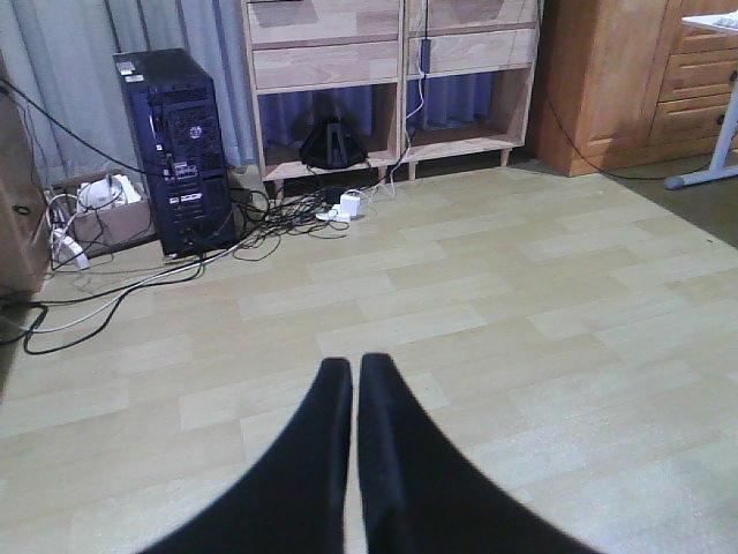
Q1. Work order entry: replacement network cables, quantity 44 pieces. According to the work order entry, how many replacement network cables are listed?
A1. The work order lists 44 pieces.

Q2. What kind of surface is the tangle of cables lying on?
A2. The cables are lying on a pale, wood-patterned floor.

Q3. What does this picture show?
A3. It shows a room with a large bare area of floor, a dark computer tower with tangled cables by a curtain, wooden furniture along the back, and dark gripper fingers at the bottom edge.

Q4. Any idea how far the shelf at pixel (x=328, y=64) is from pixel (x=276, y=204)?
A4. 0.58 meters

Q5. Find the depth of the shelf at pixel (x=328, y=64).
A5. 2.11 meters

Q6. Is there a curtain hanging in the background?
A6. Yes, a bluish one.

